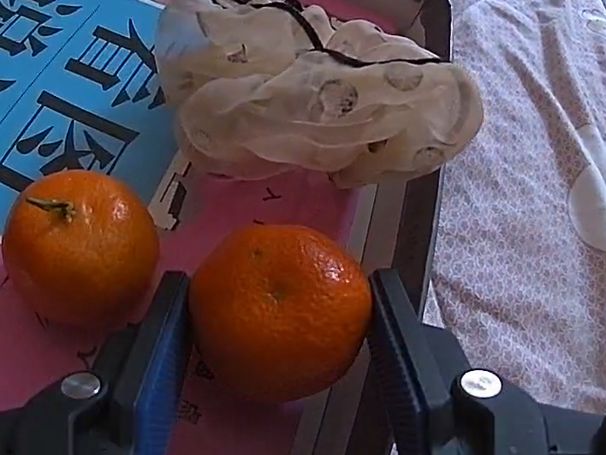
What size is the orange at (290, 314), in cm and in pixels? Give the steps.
Real span ≈ 3.6 cm
Opposite edges: (190, 314), (371, 314)
Span in pixels = 371 - 190 = 181 px
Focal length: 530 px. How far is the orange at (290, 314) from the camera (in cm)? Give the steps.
Distance from the camera = focal length * real span / span in pixels = 530 * 3.6 / 181 = 10.5 cm
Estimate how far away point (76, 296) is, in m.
0.107
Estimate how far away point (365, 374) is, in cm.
12.4
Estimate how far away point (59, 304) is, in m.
0.108
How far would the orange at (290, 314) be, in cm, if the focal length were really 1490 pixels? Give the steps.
Distance from the camera = focal length * real span / span in pixels = 1490 * 3.6 / 181 = 29.6 cm
